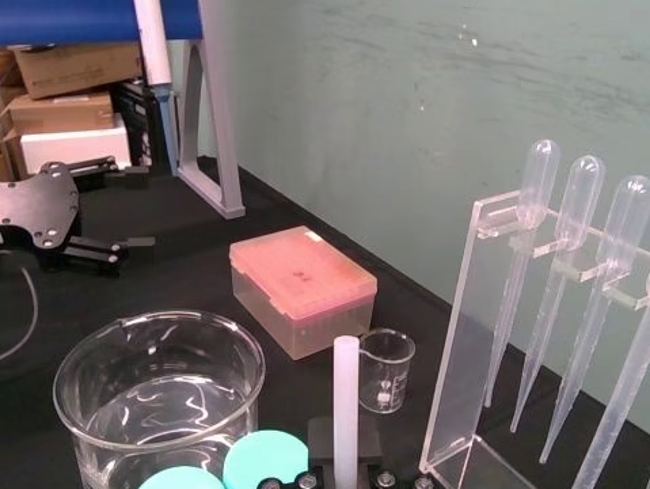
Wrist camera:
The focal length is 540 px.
So how far away from us is the surface at (375, 0) in this picture in cm? Use a full sentence. The camera sees the surface at (375, 0) at a depth of 87.8 centimeters.
Between the surface at (285, 147) and the surface at (90, 482), what's closest to the camera? Use a full sentence. When the surface at (285, 147) and the surface at (90, 482) are compared by distance to the camera, the closer is the surface at (90, 482).
I want to know how far the surface at (274, 395) is from the camera. [cm] Use a full sentence. The surface at (274, 395) appears at a camera distance of 39.6 centimeters.
How far does the camera sit from the surface at (27, 131) in cm? Use a full sentence. Measured from the camera, the surface at (27, 131) is 158.7 centimeters away.
Answer this for the image: the surface at (3, 23) closer to the camera than the surface at (132, 436)? no
What distance is there between the surface at (375, 0) and the surface at (27, 131) in cm? Use a full sentence. The distance of the surface at (375, 0) from the surface at (27, 131) is about 121.5 centimeters.
What distance is there between the surface at (3, 23) and the surface at (132, 436) in cm? Use a full sentence. The 3D distance between the surface at (3, 23) and the surface at (132, 436) comes to 42.6 centimeters.
What is the Euclidean distance between the surface at (274, 395) and the surface at (90, 482) in cm? Use a full sentence. In the real scene, the surface at (274, 395) and the surface at (90, 482) are separated by 17.6 centimeters, point to point.
